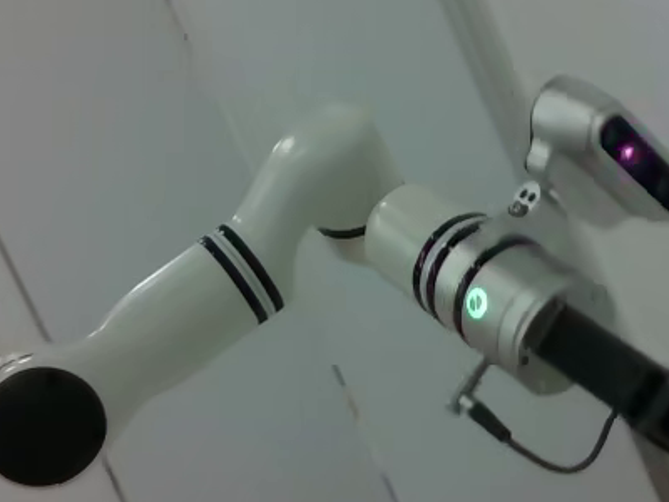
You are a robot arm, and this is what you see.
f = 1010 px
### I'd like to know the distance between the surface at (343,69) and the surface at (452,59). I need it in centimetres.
It comes to 15.8cm.

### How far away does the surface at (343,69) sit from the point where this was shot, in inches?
Roughly 58.1in from the viewpoint.

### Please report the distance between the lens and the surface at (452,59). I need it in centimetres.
Roughly 144.1cm.

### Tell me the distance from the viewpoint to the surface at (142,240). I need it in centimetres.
Somewhere near 165.9cm.

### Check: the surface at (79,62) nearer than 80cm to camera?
no

